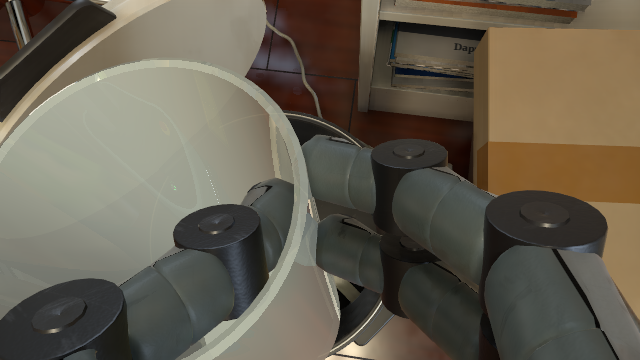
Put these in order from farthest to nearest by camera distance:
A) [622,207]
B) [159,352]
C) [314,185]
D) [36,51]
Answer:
1. [622,207]
2. [36,51]
3. [314,185]
4. [159,352]

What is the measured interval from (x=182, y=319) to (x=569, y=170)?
0.372m

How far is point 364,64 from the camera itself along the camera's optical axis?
0.636 m

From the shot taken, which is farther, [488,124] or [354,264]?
[488,124]

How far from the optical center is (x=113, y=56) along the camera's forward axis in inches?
10.47

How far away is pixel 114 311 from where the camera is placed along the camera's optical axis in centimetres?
8.0

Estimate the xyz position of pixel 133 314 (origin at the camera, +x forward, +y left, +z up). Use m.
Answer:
(0.083, 0.031, -0.023)

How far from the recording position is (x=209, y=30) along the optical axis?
12.96 inches

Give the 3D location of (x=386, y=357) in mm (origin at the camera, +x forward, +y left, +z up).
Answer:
(779, -105, -280)

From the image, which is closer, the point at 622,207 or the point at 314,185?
the point at 314,185

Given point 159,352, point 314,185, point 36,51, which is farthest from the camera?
point 36,51

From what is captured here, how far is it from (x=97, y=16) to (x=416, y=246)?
201mm

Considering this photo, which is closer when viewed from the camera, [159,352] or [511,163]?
[159,352]

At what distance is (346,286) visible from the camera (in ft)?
2.505

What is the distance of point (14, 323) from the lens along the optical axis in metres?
0.079

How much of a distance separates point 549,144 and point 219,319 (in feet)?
1.183

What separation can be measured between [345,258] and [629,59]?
1.268 feet

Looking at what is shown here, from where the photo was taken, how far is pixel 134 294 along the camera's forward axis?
8.5 cm

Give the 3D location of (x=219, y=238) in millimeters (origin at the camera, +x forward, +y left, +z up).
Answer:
(99, 20, -12)

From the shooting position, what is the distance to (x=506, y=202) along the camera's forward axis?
8.1 cm

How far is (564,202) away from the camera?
8.0 cm

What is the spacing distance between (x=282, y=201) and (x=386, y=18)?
1.450ft

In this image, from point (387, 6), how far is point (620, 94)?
230 mm
